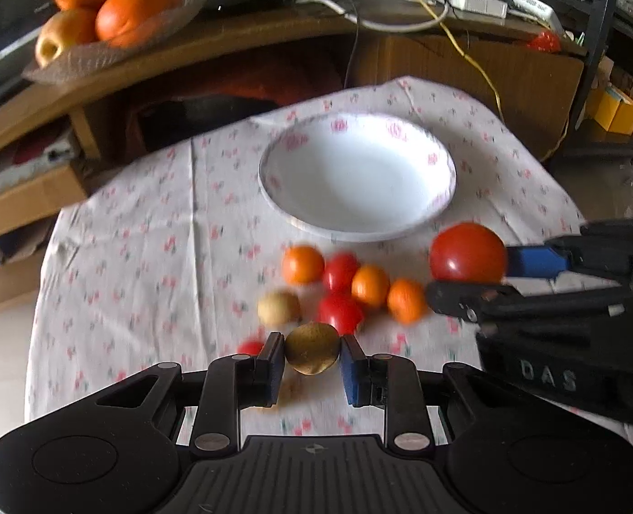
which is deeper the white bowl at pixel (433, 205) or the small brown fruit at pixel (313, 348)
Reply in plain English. I'd go with the white bowl.
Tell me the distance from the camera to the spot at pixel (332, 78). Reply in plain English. 20.5 inches.
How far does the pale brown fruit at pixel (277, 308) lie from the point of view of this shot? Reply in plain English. Somewhere near 9.1 inches.
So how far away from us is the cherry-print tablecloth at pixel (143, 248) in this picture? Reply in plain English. 11.6 inches from the camera.
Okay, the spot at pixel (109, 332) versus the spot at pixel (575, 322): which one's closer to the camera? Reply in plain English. The spot at pixel (575, 322) is in front.
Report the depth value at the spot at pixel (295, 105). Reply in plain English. Somewhere near 16.0 inches.
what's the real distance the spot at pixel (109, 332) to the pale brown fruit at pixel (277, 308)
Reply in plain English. Best guess: 5.9 inches.
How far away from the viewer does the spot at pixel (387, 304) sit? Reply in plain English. Somewhere near 9.3 inches.
